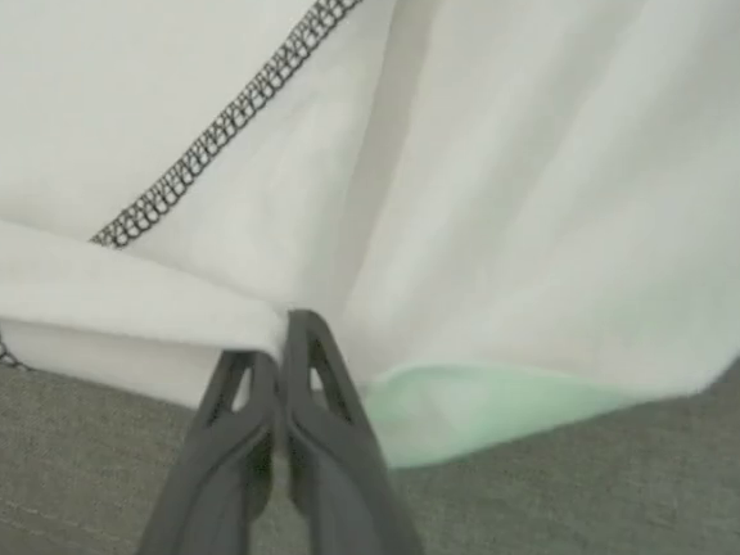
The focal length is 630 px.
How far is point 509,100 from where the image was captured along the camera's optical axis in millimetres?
139

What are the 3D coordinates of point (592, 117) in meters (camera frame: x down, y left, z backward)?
(-0.033, -0.045, -0.135)

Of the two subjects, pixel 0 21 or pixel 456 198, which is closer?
pixel 456 198

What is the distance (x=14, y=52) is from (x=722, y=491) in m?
0.203

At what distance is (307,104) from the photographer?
0.141 metres

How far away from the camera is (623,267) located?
0.129m

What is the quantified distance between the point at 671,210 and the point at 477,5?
62 mm

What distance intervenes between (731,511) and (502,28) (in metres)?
0.111

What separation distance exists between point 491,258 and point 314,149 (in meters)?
0.044

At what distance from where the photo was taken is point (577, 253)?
0.430 feet

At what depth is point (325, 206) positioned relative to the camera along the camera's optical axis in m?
0.134

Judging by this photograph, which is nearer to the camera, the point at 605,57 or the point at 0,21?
the point at 605,57

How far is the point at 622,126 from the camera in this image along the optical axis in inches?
5.24

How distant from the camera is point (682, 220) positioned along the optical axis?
129 mm

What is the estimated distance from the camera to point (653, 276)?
0.421ft

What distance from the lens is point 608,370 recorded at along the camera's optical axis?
5.01 inches

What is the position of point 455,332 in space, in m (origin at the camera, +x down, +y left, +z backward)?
(0.011, -0.017, -0.130)

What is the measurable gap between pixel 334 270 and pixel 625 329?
57mm

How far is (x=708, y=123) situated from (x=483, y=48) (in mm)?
48

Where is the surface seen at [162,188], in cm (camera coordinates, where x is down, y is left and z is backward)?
(-2.2, 5.0, -14.8)

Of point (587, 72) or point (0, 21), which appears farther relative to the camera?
point (0, 21)
